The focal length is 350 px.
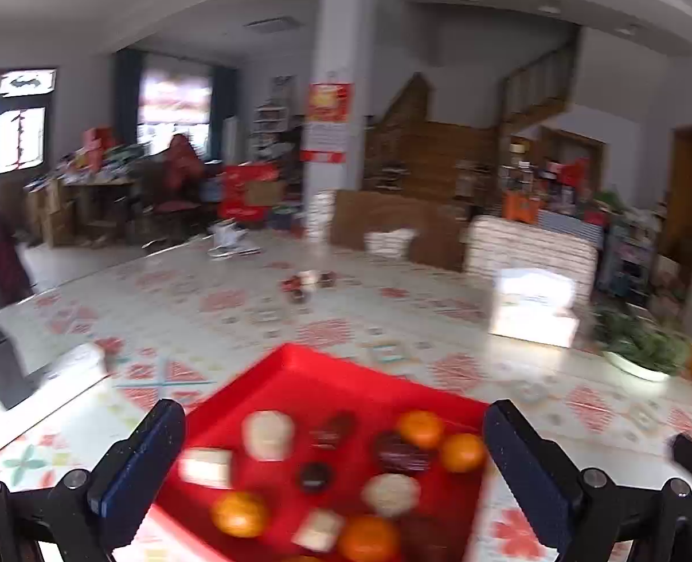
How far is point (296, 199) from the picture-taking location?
2.937m

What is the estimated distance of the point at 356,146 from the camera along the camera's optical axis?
2796 mm

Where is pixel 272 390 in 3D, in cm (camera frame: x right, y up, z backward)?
(-7.5, -11.1, -34.0)

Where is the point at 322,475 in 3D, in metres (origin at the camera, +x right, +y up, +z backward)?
(-0.016, -0.139, -0.224)

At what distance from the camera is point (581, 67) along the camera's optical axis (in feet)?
10.583

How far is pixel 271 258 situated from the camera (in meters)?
0.774

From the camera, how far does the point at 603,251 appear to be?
327.2 cm

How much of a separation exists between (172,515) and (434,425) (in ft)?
0.717

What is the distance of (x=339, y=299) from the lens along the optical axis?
0.588 metres

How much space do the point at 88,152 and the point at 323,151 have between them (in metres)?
2.924

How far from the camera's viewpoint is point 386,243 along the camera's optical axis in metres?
1.046

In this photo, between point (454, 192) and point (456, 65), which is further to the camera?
point (456, 65)

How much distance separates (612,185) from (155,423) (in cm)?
531.2

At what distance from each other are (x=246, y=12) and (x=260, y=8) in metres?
0.250

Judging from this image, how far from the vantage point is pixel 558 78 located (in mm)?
3574

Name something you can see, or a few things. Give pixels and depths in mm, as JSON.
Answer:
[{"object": "red tray", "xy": [336, 370], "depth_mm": 356}]

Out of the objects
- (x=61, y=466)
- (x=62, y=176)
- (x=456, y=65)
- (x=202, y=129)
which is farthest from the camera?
(x=202, y=129)

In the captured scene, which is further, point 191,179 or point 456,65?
point 456,65
